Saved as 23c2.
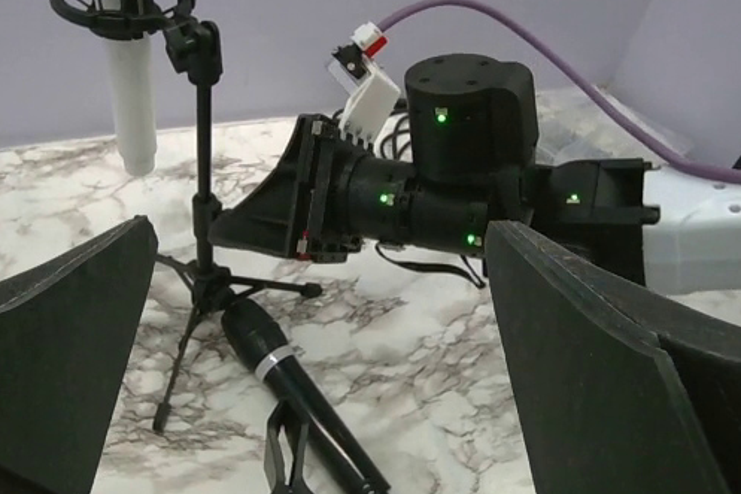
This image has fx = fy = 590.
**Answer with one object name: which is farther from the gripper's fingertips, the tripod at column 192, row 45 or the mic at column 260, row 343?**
the mic

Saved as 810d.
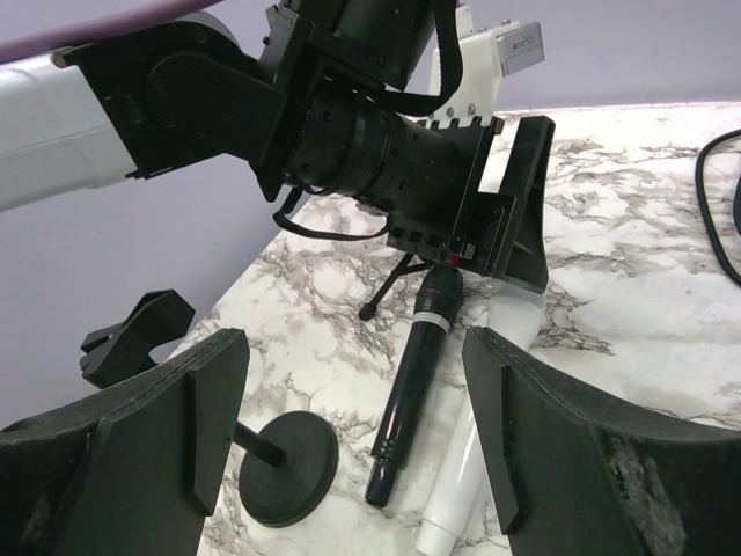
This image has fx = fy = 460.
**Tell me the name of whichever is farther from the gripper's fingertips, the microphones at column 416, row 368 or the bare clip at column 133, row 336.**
the microphones

